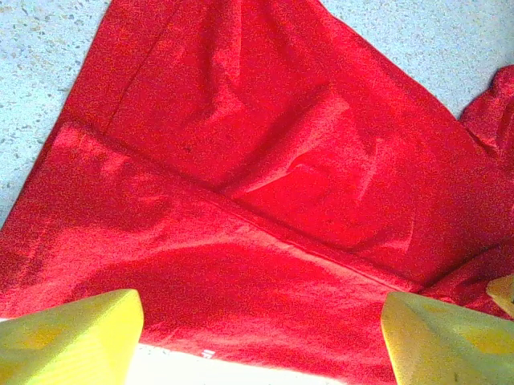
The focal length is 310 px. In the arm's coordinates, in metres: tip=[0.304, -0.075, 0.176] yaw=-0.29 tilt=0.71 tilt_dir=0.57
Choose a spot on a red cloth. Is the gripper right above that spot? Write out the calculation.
Red cloth: pixel (265, 200)
Going straight down, the gripper lands at: (158, 247)
Offset right in the picture ≈ 0.090 m
Offset up in the picture ≈ 0.034 m
Picture right, in the arm's axes = (cos(yaw), sin(yaw)) = (cos(-0.29), sin(-0.29)) = (0.958, -0.286)
Picture up, in the arm's axes = (-sin(yaw), cos(yaw)) = (0.286, 0.958)
Move = offset right * picture right + offset up * picture up = 0.090 * (0.958, -0.286) + 0.034 * (0.286, 0.958) = (0.096, 0.007) m
Target = tip + move = (0.304, -0.075) + (0.096, 0.007) = (0.400, -0.068) m
Length of the move = sqrt(0.096^2 + 0.007^2) = 0.096 m
Lined up (within 0.02 m)? 0.096 >= 0.02, so no
